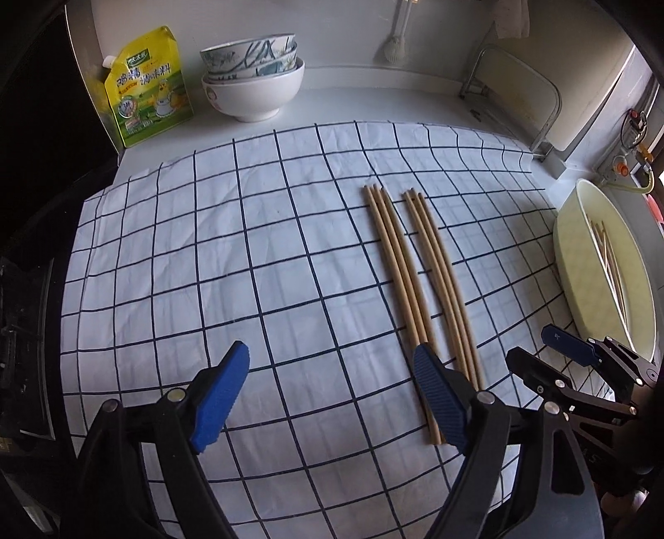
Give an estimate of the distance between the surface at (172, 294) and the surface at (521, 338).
31.9 centimetres.
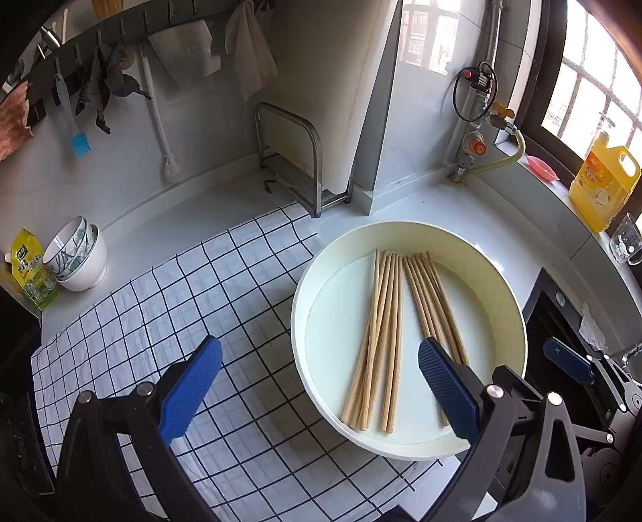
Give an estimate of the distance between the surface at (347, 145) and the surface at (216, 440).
40.6 centimetres.
